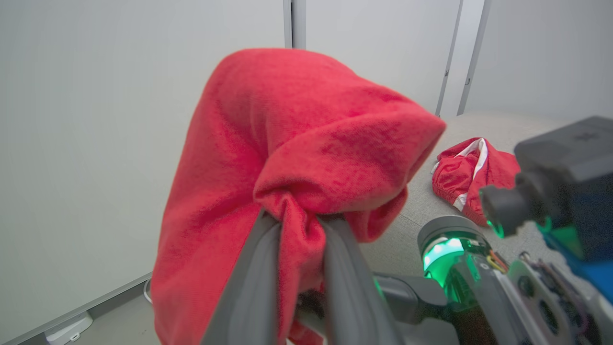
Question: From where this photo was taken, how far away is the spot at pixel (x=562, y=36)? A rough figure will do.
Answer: 88 cm

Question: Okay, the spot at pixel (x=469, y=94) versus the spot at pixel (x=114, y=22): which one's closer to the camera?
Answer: the spot at pixel (x=114, y=22)

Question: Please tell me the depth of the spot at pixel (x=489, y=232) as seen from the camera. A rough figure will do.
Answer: 36 cm

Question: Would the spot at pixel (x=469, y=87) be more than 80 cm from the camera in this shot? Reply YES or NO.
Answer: YES

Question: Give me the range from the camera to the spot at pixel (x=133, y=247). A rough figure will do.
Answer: 59 cm

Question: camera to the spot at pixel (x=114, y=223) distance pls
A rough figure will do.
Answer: 54 cm

